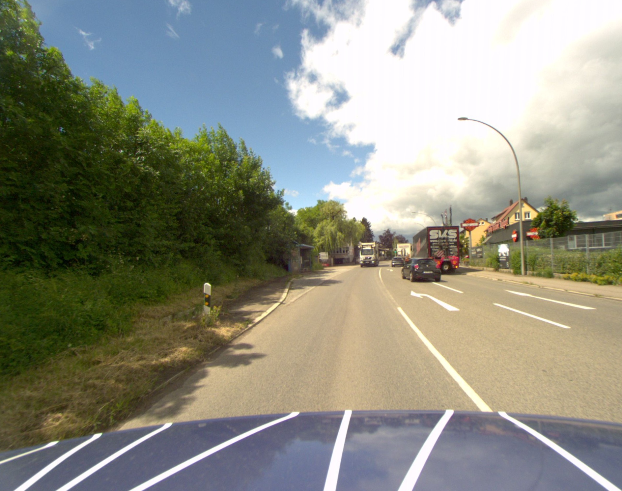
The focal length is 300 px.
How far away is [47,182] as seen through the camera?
6923mm

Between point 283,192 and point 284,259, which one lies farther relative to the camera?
point 284,259

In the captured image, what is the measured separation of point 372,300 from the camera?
11.0m

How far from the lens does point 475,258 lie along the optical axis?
2661cm

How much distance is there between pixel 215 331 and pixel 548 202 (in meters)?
22.0

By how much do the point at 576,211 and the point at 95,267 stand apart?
23.8m

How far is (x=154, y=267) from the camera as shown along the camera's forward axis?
10491mm

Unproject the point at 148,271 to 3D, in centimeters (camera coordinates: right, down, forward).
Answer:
(-500, 86, 1016)

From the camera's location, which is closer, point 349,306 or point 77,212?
point 77,212

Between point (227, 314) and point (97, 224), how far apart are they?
392cm

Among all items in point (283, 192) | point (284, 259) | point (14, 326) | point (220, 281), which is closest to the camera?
point (14, 326)

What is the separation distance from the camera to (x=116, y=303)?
7.38 m

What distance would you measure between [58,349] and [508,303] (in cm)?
1107

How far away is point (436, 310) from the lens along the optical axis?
8.51 metres

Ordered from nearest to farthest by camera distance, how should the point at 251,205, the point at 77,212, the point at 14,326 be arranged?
the point at 14,326
the point at 77,212
the point at 251,205

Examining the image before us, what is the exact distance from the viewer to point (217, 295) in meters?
12.2

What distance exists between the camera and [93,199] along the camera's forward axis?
7.81 meters

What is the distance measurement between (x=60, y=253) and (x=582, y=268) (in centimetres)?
1897

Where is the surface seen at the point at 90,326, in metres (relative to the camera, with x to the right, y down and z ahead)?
(-3.61, 1.36, 5.47)

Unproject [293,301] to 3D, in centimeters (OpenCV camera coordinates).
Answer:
(-60, 220, 1171)

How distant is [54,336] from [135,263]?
593cm

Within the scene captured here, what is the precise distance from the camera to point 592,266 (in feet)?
39.0
